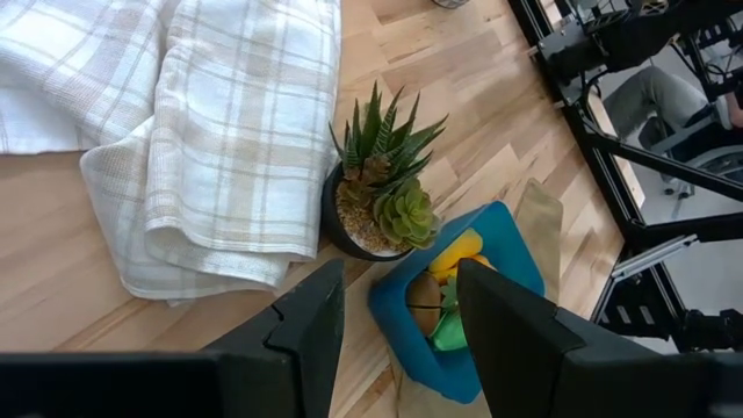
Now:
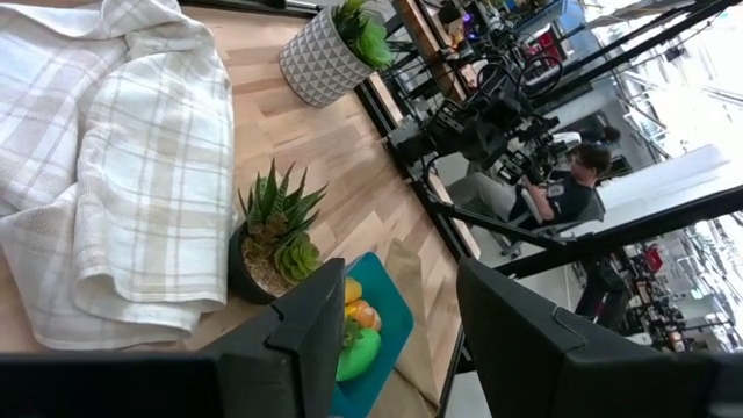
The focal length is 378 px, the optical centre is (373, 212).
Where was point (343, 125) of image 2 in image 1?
[480, 32]
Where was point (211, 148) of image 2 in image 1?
[309, 66]
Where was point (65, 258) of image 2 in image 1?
[137, 202]
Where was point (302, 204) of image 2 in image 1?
[410, 144]
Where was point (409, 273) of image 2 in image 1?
[545, 223]
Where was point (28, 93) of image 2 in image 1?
[109, 7]
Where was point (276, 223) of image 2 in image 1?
[375, 168]
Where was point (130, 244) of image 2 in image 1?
[213, 184]
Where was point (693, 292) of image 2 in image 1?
out of view
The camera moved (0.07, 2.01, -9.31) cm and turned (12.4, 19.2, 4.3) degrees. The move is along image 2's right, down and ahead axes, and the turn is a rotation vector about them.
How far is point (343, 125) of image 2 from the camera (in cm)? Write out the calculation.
In image 1: (480, 32)
Lens distortion: small
Corrected for the turn = (480, 32) rotated by (-12.4, -19.2, -4.3) degrees = (338, 126)
Parallax in x = 338 − 343 = -5 px, too small to triangulate
Depth by eye ≈ 74.4 cm
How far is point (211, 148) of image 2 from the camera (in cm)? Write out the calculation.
In image 1: (309, 66)
Lens distortion: small
Corrected for the turn = (309, 66) rotated by (-12.4, -19.2, -4.3) degrees = (164, 153)
Parallax in x = 164 − 211 = -47 px
Pixels from centre = 164 − 373 = -209 px
Depth = (focal length × move right − pixels from centre × move ahead) ÷ parallax = (378 × 0.07 − (-209) × (-9.31)) ÷ (-47) = (26.46 − 1945.79) ÷ (-47) = -1919.33 ÷ (-47) = 40.8 cm
